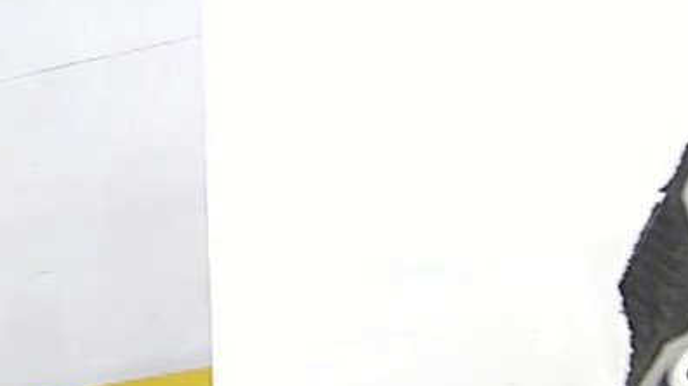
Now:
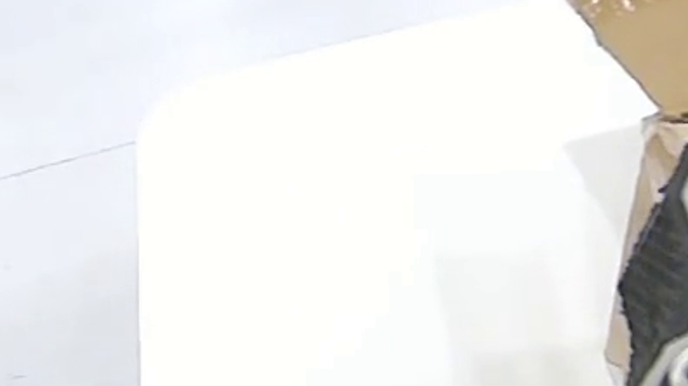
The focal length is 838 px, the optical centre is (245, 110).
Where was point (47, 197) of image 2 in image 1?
[77, 94]
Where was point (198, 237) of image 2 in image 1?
[271, 92]
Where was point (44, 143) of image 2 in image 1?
[75, 40]
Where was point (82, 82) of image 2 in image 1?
out of view
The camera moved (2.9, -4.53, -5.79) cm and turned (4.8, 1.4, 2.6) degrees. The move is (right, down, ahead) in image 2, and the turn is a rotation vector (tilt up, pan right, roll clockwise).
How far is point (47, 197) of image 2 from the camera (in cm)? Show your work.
Same point in image 1: (77, 94)
Lens distortion: small
Corrected for the turn = (77, 94) rotated by (-4.8, -1.4, -2.6) degrees = (56, 173)
Disparity in y = 173 − 197 = -24 px
Pixels from centre = 173 − 110 = 63 px
Depth = (focal length × move down − pixels from centre × move ahead) / disparity = (838 × (-4.53) − 63 × (-5.79)) / (-24) = (-3796.14 − (-364.77)) / (-24) = -3431.37 / (-24) = 143.0 cm
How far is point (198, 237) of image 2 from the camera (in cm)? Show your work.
Same point in image 1: (271, 92)
Lens distortion: small
Corrected for the turn = (271, 92) rotated by (-4.8, -1.4, -2.6) degrees = (251, 162)
Disparity in y = 162 − 237 = -75 px
Pixels from centre = 162 − 110 = 52 px
Depth = (focal length × move down − pixels from centre × move ahead) / disparity = (838 × (-4.53) − 52 × (-5.79)) / (-75) = (-3796.14 − (-301.08)) / (-75) = -3495.06 / (-75) = 46.6 cm
